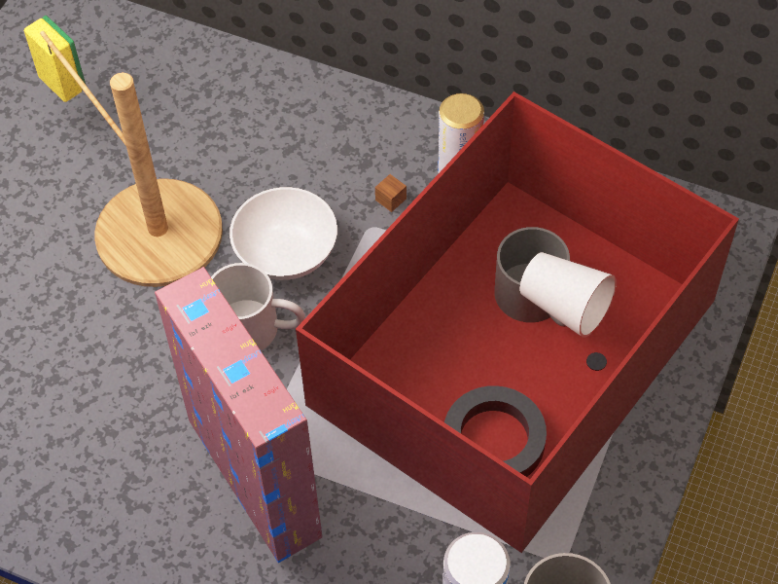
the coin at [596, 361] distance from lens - 6 feet.
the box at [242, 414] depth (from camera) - 5 feet.
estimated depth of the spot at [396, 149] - 6 feet.
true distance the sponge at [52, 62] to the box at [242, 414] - 2 feet.
